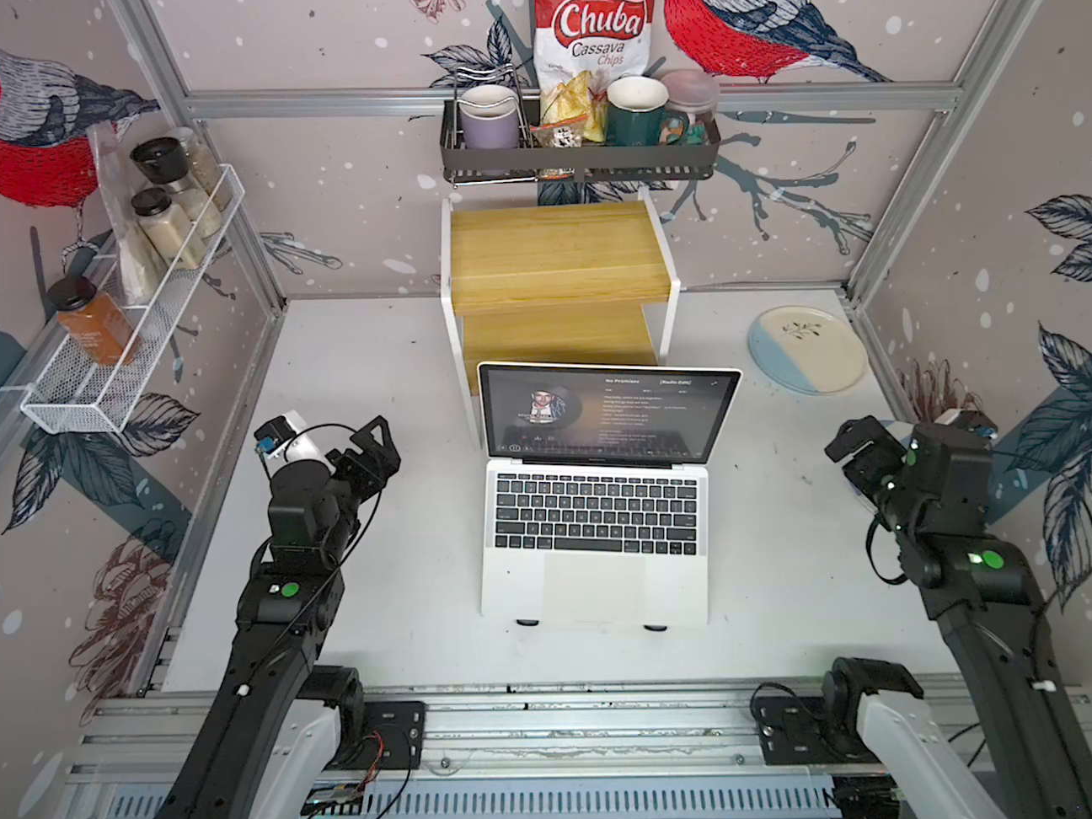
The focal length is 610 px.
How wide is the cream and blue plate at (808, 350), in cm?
21.4
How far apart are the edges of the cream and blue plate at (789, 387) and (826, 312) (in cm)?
19.3
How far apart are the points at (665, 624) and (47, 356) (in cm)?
80.8
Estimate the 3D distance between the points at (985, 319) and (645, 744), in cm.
78.2
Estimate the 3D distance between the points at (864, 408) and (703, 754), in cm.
63.3
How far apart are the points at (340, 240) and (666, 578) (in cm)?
83.5
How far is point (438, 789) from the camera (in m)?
0.715
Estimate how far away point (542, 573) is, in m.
0.829
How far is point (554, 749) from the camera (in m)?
0.738
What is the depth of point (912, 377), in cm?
111.4
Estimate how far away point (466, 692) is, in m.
0.792
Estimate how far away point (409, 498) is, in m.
0.965
